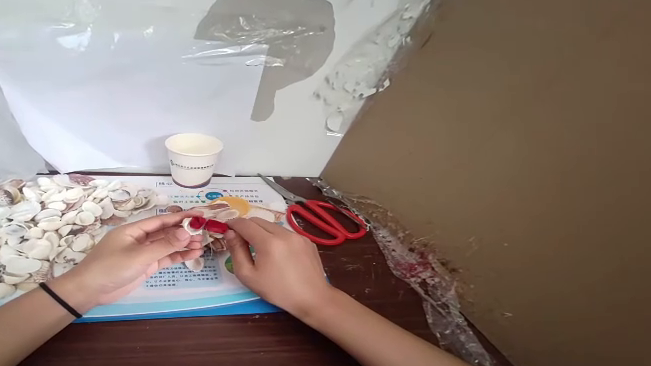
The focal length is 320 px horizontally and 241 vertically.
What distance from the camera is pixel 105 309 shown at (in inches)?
8.48

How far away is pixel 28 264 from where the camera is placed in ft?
0.715

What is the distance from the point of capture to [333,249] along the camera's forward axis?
396 mm

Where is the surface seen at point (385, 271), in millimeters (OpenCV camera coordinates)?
(66, 133, 388)

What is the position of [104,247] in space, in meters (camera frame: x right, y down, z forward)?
(-0.177, 0.067, 0.217)

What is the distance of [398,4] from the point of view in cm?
39.8

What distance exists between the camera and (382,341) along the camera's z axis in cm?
24.7

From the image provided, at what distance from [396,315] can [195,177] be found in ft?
1.020

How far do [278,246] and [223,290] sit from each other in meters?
0.092

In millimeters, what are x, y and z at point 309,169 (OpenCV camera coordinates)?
(-26, -27, 530)

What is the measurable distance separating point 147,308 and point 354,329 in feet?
0.567

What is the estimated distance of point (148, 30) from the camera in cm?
32.5

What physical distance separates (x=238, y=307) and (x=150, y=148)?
31.0 cm

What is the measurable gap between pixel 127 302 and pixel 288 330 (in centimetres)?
15.1

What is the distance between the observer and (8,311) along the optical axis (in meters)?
0.149

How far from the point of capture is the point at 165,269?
0.278m

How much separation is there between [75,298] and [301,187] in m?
0.363

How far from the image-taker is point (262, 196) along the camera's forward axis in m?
0.451
